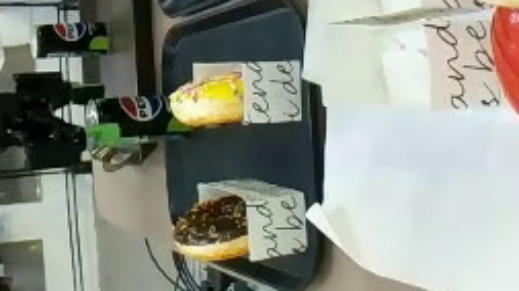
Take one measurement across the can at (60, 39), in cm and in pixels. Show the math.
True span ≈ 11.3 cm
Endpoints: (34, 42), (108, 35)
Apparent span = √((108 - 34)² + (42 - 35)²) = 74 px
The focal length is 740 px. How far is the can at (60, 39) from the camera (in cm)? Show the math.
Distance from the camera = focal length × true span / apparent span = 740 × 11.3 / 74 = 113.0 cm
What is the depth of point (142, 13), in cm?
97.1
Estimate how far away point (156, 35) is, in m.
0.94
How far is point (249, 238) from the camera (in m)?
0.61
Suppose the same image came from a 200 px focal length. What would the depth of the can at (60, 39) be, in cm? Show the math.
Distance from the camera = focal length × true span / apparent span = 200 × 11.3 / 74 = 30.5 cm
